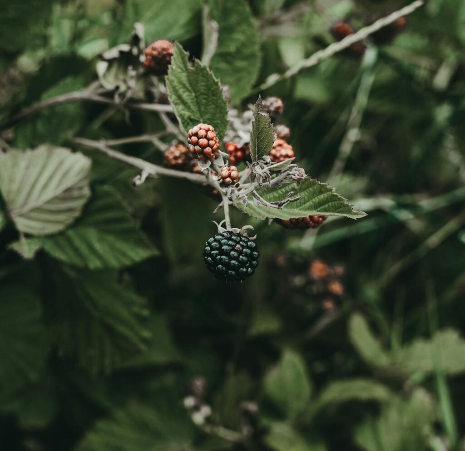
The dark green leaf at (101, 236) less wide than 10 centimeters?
Yes.
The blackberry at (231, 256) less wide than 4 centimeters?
Yes.
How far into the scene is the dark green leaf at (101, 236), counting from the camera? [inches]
12.6 inches.
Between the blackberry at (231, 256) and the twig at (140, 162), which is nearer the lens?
The blackberry.
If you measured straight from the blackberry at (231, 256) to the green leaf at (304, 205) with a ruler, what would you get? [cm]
2.9 centimeters.
